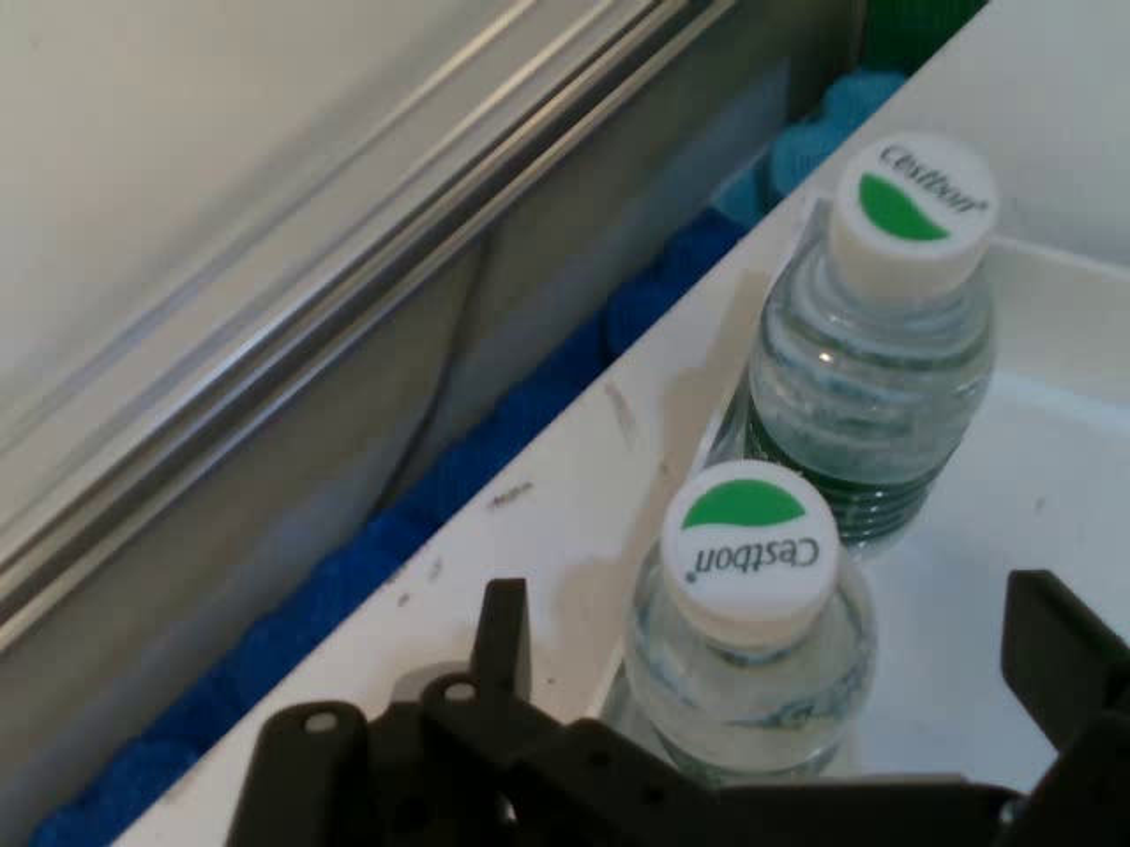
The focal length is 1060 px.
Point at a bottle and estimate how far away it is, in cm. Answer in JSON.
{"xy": [751, 618], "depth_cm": 18.2}
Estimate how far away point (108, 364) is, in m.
0.415
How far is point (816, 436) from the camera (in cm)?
27.8
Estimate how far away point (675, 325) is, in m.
0.427
